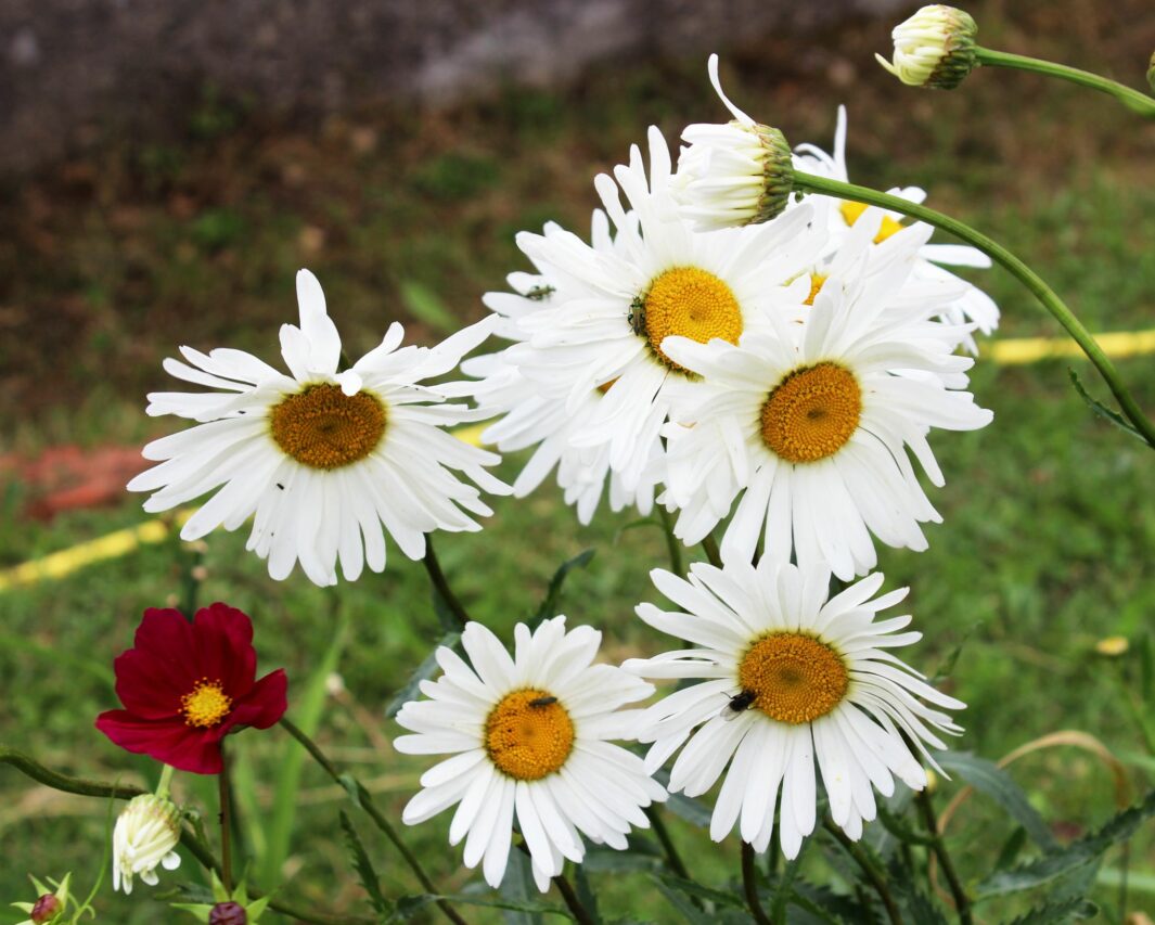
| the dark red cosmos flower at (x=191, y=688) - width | 4.1 centimetres |
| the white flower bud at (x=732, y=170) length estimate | 3.7 centimetres |
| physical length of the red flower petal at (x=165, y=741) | 3.0 centimetres |
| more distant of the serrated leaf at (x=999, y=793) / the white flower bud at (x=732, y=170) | the serrated leaf |
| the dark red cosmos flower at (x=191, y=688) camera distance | 49.5 centimetres |
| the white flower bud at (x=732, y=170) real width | 2.5 centimetres |
